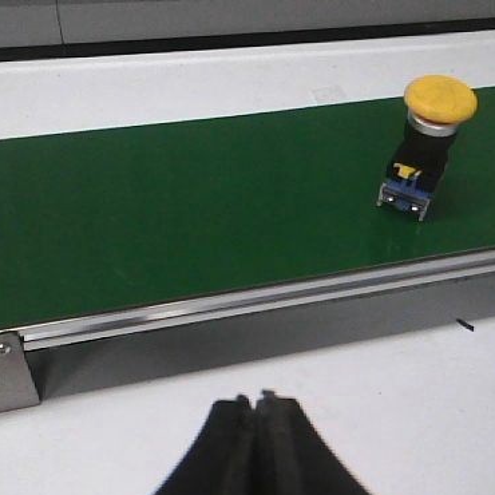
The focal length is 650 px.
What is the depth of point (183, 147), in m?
0.424
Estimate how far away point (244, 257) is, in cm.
36.6
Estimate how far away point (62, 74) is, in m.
0.585
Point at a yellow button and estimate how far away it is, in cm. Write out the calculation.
Location: (442, 99)
Edges: (405, 90), (476, 108)
Span in pixels = √((476 − 405)² + (108 − 90)²) = 73 px
True span ≈ 3.7 cm
Depth = focal length × true span ÷ span in pixels = 650 × 3.7 ÷ 73 = 32.9 cm
